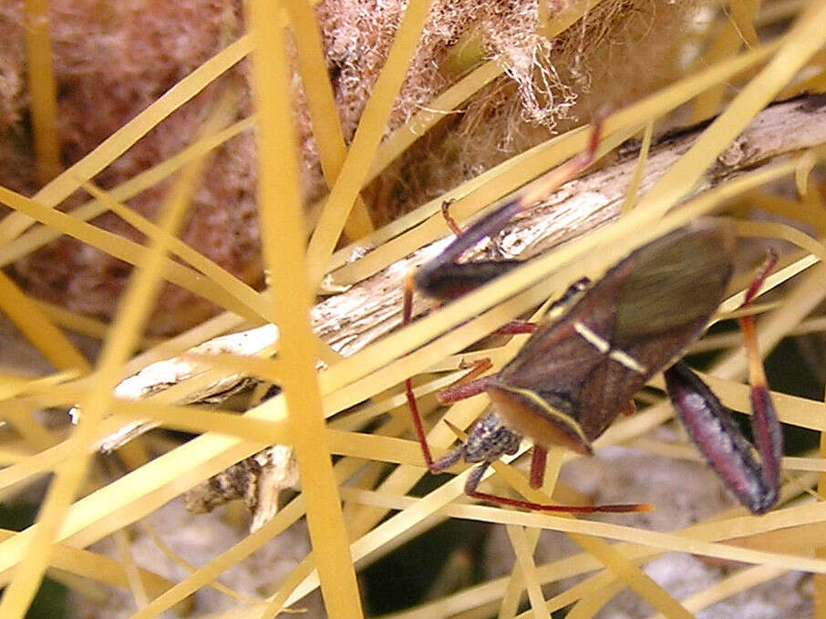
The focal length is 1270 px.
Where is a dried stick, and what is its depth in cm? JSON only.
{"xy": [592, 212], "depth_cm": 6.2}
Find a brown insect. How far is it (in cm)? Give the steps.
Position in the image: (612, 359)
Opposite edges: (406, 313), (764, 380)
Size in the image = √((764 − 406)² + (380 − 313)²) = 364 px
Real size ≈ 1.8 cm
Distance from the camera = focal length × real size / size in the image = 1270 × 1.8 / 364 = 6.3 cm
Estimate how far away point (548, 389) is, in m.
0.063
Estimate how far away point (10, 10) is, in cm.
6.8
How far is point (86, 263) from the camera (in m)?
0.072
